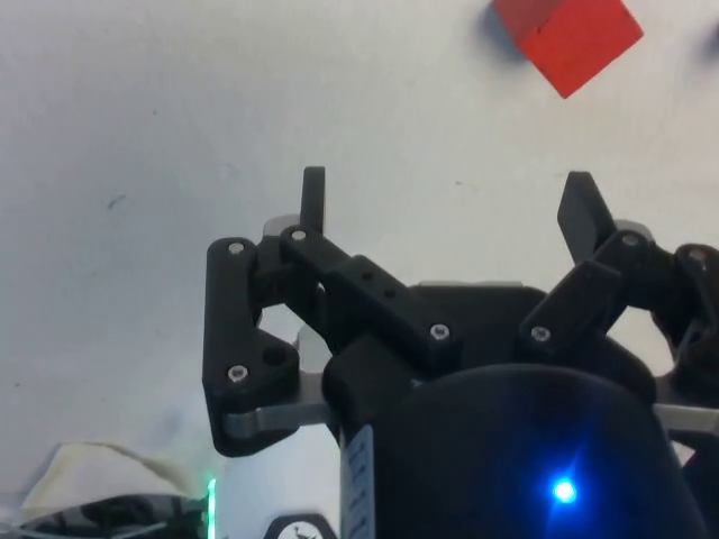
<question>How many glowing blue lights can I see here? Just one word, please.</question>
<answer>One</answer>
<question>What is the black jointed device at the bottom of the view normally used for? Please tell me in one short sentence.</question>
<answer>It is a robot gripper used for grasping and moving objects.</answer>
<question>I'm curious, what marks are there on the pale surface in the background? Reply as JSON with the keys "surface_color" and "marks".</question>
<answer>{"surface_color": "white", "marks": "small dark scuffs and specks"}</answer>
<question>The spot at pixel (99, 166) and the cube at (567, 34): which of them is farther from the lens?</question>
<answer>spot at pixel (99, 166)</answer>
